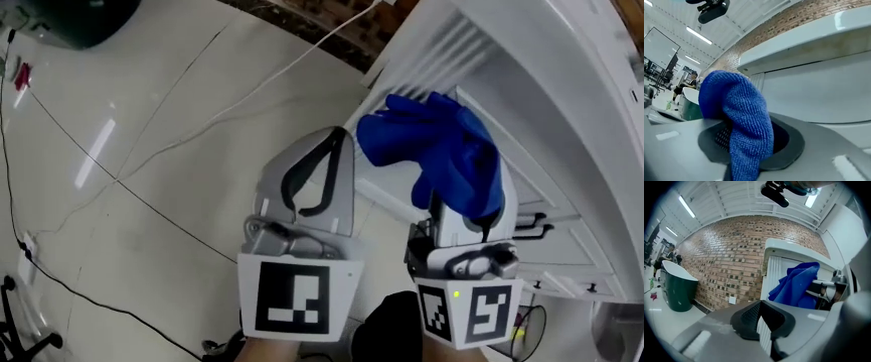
How far is the surface at (x=791, y=14) away from the surface at (x=816, y=31)? 1.393 m
what depth is the surface at (x=821, y=40) at 0.072 m
Is the surface at (x=815, y=69) farther from the camera than the surface at (x=791, y=14)? (Y/N) N
